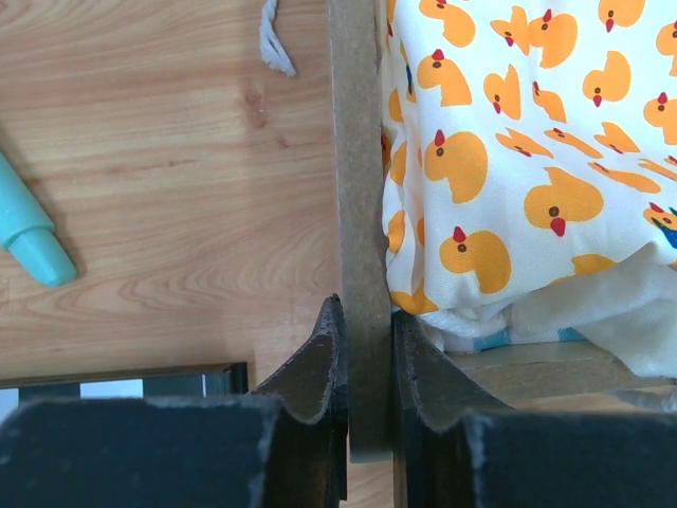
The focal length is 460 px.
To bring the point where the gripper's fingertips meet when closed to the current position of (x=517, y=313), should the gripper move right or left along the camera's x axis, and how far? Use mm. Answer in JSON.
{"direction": "right", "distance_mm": 46}

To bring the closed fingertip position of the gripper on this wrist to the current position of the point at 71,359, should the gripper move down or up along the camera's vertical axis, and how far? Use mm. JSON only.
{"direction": "down", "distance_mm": 51}

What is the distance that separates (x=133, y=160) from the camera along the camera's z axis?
0.32m

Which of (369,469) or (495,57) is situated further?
(369,469)

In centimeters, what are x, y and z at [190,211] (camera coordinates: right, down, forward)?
(-9.8, -2.9, 31.6)

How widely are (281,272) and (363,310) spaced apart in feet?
0.62

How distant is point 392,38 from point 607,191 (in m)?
0.07

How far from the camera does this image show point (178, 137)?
320 millimetres

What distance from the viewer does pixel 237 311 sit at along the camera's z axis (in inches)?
12.20

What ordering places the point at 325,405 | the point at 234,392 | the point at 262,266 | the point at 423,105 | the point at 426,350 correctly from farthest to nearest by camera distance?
1. the point at 262,266
2. the point at 234,392
3. the point at 423,105
4. the point at 426,350
5. the point at 325,405

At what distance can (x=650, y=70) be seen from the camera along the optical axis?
0.14m

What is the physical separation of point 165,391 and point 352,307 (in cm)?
19.1

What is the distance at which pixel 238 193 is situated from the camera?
1.034ft

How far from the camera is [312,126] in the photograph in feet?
1.03

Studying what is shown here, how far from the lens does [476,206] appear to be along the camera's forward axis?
114mm

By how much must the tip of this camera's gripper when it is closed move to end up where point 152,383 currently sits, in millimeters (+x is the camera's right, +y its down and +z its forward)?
(-119, 56, 124)

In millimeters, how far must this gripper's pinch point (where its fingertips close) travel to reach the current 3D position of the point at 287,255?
169

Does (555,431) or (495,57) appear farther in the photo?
(495,57)

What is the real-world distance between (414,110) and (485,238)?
0.04m

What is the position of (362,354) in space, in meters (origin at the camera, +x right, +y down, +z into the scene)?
(0.007, 0.027, 0.122)

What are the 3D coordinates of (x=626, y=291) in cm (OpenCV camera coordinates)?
(8.6, 1.1, 12.8)

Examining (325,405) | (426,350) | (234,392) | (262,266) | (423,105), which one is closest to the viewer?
(325,405)

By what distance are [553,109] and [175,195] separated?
0.25 metres

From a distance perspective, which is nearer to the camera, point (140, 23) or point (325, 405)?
point (325, 405)

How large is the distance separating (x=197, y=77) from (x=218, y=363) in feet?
0.63

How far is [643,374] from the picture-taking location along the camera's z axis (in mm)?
140

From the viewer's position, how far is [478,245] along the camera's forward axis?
113 mm
